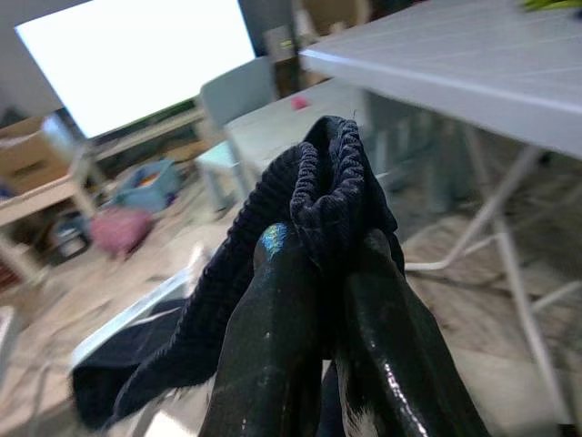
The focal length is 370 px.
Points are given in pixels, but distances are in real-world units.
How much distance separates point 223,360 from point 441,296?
107.5 cm

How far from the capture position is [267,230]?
9.0cm

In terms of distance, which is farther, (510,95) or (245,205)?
(510,95)

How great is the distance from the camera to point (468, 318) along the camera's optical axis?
3.145 ft

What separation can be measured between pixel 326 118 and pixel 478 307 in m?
1.015

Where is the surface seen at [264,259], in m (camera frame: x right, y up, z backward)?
(-0.006, -0.008, -0.074)

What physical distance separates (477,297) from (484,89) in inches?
29.51

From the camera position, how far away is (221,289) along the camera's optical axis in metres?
0.133

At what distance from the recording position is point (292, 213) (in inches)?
3.00

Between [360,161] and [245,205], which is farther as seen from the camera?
[245,205]

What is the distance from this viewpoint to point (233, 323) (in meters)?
0.065

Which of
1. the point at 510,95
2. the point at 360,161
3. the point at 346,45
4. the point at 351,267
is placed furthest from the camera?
the point at 346,45

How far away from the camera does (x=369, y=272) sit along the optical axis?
68mm

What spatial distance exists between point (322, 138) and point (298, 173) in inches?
0.90

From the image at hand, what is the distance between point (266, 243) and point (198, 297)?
6.8 centimetres

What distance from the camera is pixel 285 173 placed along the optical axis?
0.115 meters

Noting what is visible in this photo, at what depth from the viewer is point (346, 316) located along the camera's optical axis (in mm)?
66

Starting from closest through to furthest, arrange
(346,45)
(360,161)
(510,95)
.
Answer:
1. (360,161)
2. (510,95)
3. (346,45)

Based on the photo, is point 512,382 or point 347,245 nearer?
point 347,245

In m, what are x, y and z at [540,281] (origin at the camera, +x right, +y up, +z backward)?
(0.660, -0.167, -0.985)

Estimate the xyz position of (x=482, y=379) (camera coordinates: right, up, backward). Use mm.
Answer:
(440, -374, -861)

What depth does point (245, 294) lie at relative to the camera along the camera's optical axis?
0.069 m
